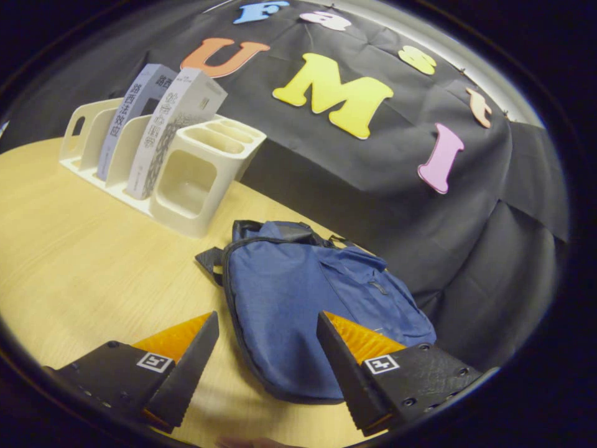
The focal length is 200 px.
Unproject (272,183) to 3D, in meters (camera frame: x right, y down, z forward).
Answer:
(-0.085, -0.161, 0.692)

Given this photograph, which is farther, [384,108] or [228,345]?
[384,108]

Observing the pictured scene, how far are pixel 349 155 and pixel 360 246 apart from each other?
380 millimetres

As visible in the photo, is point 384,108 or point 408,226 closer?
point 384,108

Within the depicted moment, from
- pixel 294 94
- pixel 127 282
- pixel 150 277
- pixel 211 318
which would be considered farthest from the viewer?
pixel 294 94

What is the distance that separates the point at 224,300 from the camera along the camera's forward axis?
0.214 meters

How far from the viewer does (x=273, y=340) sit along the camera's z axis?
15.1 cm

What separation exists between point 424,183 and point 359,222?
1.072ft

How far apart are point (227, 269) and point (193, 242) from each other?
0.100 metres

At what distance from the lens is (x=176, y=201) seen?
275 mm

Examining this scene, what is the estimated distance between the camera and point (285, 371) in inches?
4.88

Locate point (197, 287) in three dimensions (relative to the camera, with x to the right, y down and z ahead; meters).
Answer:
(-0.117, 0.083, 0.208)

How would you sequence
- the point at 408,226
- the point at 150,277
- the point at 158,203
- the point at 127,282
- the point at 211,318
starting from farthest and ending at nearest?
the point at 408,226 → the point at 158,203 → the point at 150,277 → the point at 127,282 → the point at 211,318

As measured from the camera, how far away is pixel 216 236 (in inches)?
12.58

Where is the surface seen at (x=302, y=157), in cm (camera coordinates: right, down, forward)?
(2.0, -25.6, 65.9)

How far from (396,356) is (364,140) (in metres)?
0.727

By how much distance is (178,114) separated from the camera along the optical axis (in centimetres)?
23.8

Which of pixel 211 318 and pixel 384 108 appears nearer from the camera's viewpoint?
pixel 211 318

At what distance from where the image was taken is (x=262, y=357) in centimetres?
12.9

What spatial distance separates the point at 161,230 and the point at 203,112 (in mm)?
275

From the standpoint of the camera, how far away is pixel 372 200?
0.707m

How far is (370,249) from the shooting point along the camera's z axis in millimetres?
774

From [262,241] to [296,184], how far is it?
455 mm
